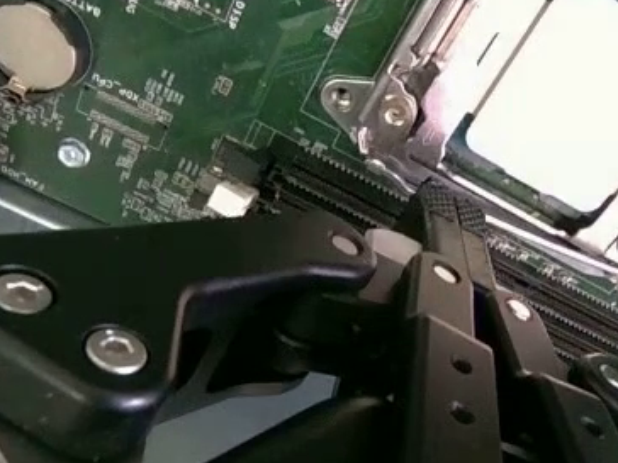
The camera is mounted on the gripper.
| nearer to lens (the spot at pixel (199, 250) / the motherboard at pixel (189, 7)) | spot at pixel (199, 250) |
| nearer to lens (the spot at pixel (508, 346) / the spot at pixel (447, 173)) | spot at pixel (508, 346) |
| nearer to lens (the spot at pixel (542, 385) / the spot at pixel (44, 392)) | spot at pixel (44, 392) |
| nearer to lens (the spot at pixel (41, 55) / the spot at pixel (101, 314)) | spot at pixel (101, 314) |
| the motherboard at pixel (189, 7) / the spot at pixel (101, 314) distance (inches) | 3.9 |
